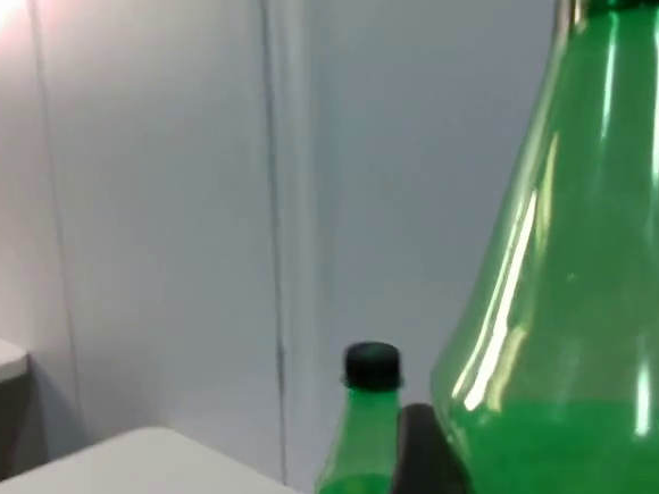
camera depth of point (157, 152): 70.2 centimetres
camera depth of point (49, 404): 99.1 centimetres
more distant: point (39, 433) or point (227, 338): point (39, 433)
